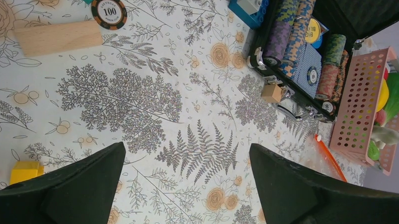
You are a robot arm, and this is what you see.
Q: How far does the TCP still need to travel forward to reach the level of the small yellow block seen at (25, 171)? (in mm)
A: 8 millimetres ahead.
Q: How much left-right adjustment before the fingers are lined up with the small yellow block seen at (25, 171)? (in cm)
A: Around 14.9 centimetres to the left.
